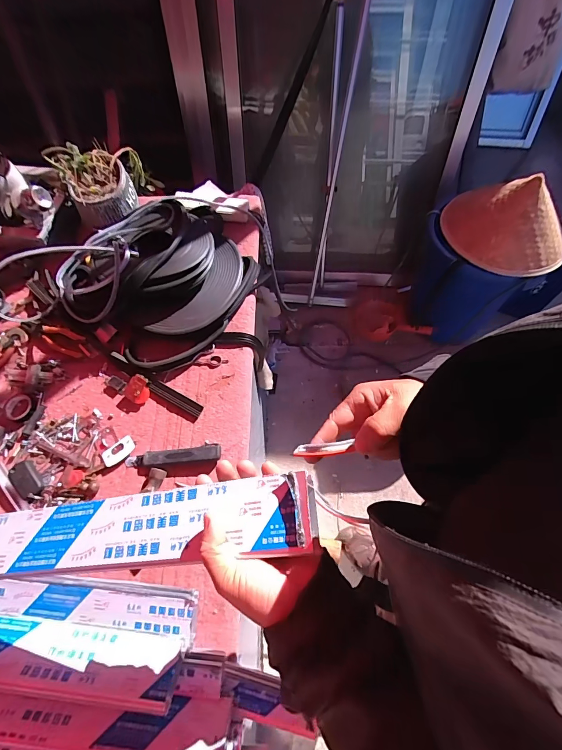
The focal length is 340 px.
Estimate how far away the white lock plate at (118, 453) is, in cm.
62.5
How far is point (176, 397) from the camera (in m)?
0.663
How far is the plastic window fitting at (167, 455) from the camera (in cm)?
61.2
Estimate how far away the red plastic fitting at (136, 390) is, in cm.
66.4
